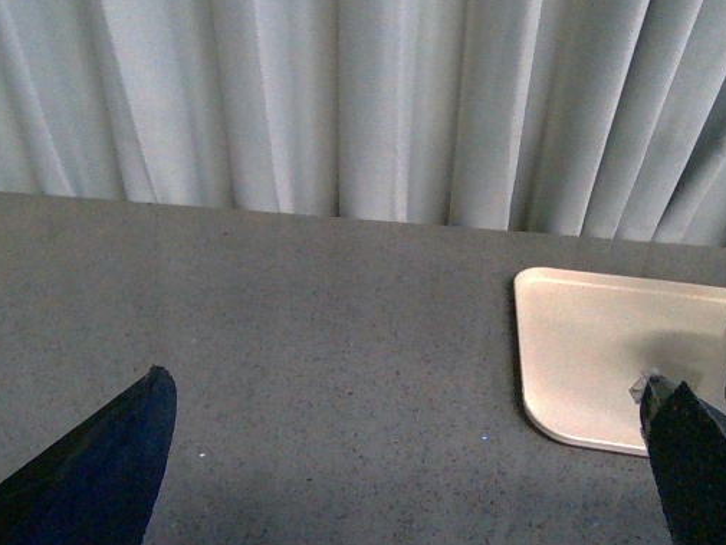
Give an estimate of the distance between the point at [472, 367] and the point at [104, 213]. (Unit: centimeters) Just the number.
49.1
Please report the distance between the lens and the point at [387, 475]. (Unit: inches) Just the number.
14.5
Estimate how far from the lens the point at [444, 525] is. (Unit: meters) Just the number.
0.338
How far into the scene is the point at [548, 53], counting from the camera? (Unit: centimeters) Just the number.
57.6
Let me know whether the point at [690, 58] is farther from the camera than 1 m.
No.
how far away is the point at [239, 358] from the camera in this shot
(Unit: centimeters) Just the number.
46.2
